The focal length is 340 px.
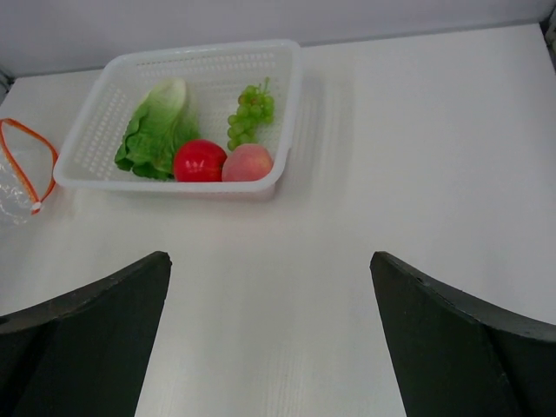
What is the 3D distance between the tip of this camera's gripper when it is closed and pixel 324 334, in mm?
298

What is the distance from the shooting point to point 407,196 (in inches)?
18.40

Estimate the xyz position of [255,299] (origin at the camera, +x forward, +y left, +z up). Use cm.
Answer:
(44.8, 2.9, -11.5)

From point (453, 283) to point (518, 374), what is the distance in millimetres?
388

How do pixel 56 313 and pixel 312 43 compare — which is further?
pixel 312 43

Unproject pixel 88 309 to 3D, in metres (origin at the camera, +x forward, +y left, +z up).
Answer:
(0.084, 0.047, -0.024)

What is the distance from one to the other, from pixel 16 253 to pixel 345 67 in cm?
65.2

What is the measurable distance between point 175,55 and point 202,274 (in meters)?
0.362

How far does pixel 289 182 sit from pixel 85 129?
33.2 cm

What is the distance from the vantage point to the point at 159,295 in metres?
0.136

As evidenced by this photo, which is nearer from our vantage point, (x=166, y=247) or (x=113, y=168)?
(x=166, y=247)

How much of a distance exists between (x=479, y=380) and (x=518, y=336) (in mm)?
16

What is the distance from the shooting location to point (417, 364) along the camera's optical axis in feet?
0.336

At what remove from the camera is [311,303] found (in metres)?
0.431

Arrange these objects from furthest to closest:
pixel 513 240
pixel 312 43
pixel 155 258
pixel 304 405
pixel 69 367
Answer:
pixel 312 43 → pixel 513 240 → pixel 304 405 → pixel 155 258 → pixel 69 367

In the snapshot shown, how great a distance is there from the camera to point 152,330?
0.129 metres

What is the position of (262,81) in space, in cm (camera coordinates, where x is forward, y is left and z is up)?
(56.8, 2.5, 21.8)

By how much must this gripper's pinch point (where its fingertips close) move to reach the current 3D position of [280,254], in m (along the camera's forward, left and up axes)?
(0.319, -0.007, -0.039)

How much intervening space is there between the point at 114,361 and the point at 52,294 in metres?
0.523

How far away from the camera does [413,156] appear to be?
493 millimetres

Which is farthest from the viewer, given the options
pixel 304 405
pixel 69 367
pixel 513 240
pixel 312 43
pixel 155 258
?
pixel 312 43

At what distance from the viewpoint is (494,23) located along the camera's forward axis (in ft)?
1.897

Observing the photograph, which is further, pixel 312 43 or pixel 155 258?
pixel 312 43

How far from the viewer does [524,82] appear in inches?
20.13

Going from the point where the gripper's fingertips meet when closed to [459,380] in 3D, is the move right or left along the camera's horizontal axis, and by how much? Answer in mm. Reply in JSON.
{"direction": "right", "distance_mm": 47}

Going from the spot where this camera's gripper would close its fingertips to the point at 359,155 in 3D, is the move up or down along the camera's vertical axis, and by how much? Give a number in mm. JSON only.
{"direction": "up", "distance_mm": 104}

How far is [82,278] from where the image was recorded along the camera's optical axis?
1.703 ft
